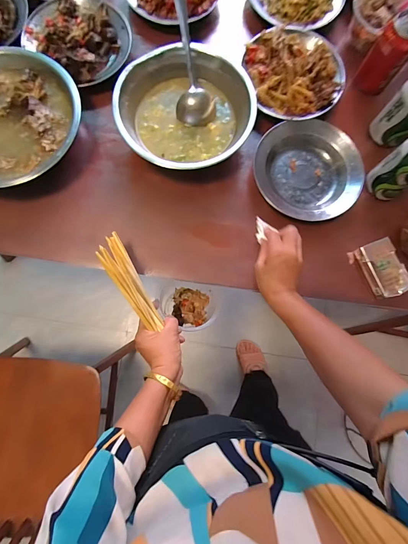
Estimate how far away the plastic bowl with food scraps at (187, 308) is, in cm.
55.7
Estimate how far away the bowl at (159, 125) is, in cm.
51.3
